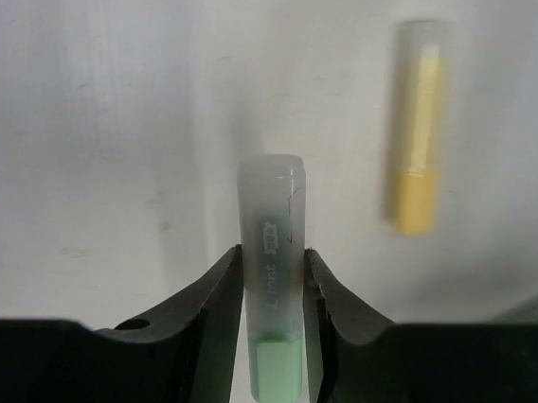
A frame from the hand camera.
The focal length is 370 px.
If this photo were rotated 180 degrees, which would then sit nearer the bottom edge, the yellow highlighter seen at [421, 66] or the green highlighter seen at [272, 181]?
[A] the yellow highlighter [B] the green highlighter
A
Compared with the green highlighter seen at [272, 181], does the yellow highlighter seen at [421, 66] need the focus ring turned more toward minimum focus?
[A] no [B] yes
A
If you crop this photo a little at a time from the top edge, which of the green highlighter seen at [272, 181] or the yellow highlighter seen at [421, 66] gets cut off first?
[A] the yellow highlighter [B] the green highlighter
A
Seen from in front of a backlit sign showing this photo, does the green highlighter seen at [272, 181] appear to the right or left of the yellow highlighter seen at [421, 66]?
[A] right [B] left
B
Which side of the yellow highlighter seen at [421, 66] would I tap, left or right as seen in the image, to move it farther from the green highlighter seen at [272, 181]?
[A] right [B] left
B
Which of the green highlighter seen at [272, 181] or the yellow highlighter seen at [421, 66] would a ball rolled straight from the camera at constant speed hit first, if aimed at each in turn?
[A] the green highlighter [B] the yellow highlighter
A
